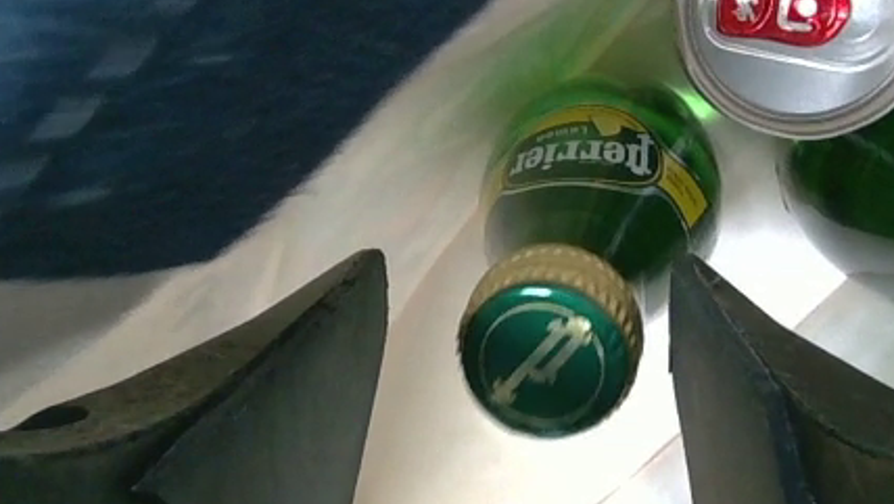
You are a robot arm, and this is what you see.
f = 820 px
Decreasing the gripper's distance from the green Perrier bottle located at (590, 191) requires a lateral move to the right.
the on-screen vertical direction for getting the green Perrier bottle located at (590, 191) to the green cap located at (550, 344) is down
